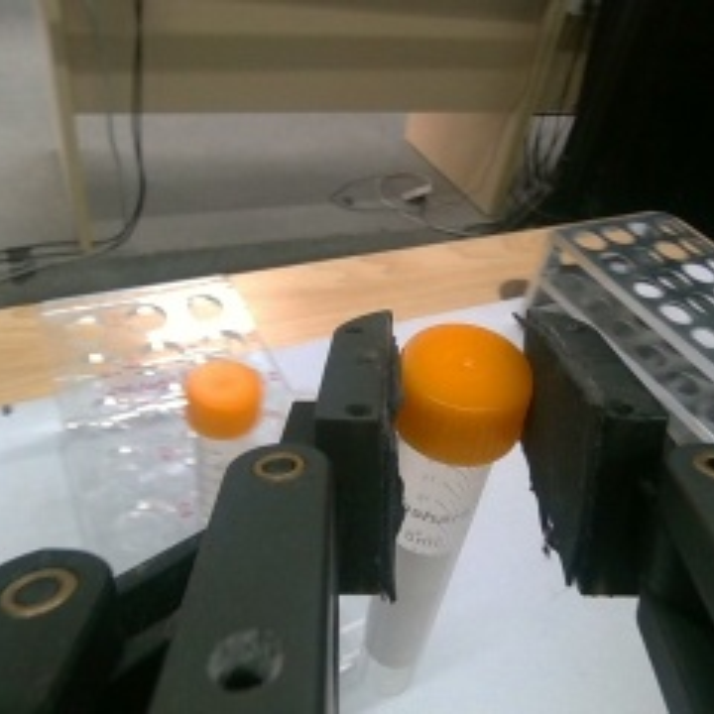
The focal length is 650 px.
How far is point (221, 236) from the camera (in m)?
1.67
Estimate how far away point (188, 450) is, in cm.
21.7
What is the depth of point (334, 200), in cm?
192.2
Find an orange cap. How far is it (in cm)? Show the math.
Location: (224, 382)
Edges: (223, 361), (223, 438)
Span in the image = 438 - 361 = 77 px
True span ~ 2.1 cm
Depth = focal length * true span / span in the image = 650 * 2.1 / 77 = 17.7 cm
